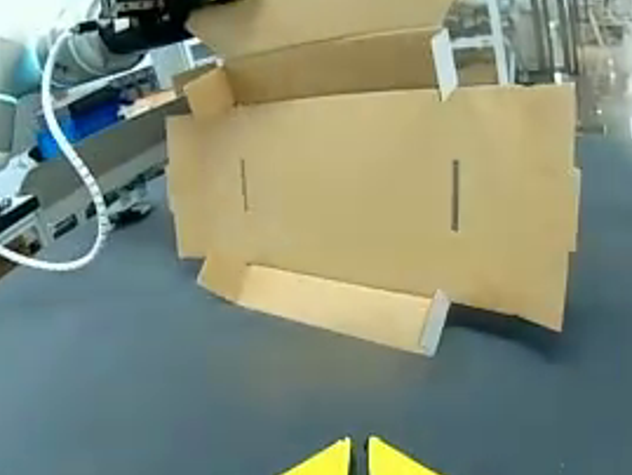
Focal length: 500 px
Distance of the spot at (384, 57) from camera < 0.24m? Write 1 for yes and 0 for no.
0
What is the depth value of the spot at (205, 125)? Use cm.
It's 40.9cm away.
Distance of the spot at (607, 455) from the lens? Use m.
0.192m or so.
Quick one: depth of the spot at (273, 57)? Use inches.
It's 13.9in away.
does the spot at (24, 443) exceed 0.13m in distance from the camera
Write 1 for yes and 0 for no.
1
